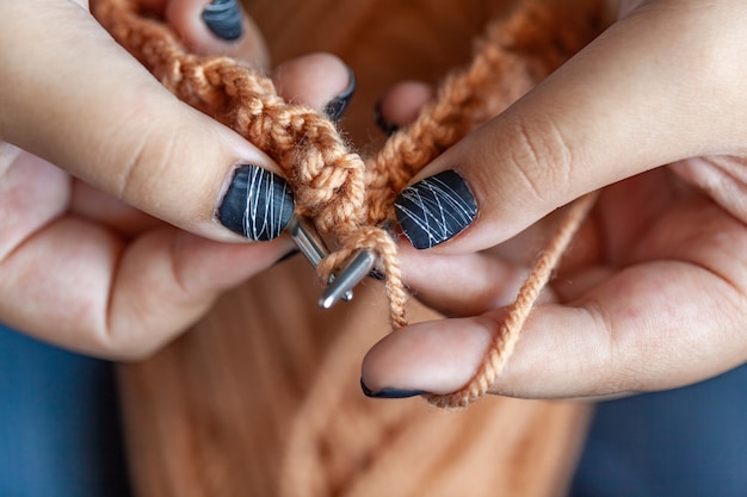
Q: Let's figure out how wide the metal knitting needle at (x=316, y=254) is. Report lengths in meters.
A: Looks like 0.004 meters.
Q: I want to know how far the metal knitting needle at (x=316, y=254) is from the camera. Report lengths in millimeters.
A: Roughly 198 millimeters.
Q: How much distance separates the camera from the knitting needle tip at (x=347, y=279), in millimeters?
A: Depth: 186 millimeters.
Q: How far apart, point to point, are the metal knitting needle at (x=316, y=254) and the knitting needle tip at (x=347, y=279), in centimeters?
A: Around 1.4 centimeters, point to point.
